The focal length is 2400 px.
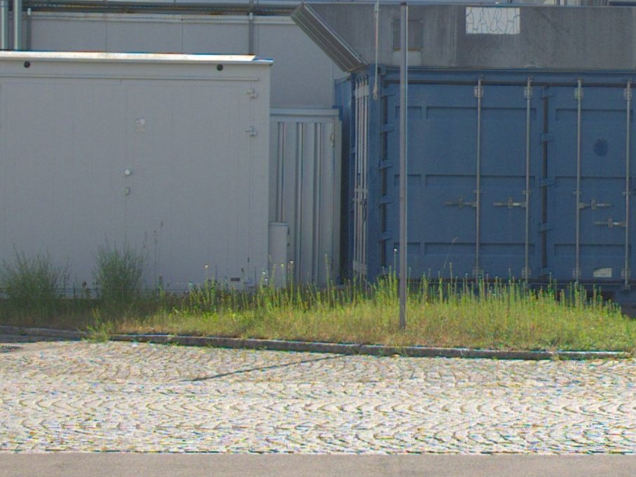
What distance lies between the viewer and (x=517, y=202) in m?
26.2

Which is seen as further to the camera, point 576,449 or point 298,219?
point 298,219

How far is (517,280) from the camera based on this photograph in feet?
86.0

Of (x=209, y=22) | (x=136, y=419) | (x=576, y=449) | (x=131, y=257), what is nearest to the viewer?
(x=576, y=449)

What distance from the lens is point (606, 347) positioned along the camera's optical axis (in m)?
20.9

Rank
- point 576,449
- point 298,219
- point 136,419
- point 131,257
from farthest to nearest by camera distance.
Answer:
point 298,219
point 131,257
point 136,419
point 576,449

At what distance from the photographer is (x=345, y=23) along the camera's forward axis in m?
26.0

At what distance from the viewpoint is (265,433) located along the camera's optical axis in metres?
14.4

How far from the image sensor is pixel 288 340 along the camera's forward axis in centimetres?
2161

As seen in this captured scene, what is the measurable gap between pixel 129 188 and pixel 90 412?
9.83 metres

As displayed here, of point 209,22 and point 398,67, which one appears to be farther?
point 209,22

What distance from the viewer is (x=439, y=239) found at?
26154 mm

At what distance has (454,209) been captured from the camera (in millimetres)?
26155

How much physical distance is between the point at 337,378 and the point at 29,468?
7309mm

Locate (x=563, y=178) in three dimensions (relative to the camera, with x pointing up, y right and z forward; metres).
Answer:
(0.65, 2.69, 26.21)

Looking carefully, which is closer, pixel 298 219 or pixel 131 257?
pixel 131 257

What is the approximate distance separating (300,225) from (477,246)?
205cm

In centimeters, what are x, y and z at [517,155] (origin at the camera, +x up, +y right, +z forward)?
(89, 218, 2616)

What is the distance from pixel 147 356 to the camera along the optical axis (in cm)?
2103

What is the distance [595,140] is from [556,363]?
20.6 feet

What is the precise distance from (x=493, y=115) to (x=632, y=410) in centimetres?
1044

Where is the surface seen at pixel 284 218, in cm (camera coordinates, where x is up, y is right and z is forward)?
(21, -35, 2537)

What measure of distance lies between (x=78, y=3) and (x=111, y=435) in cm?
1846
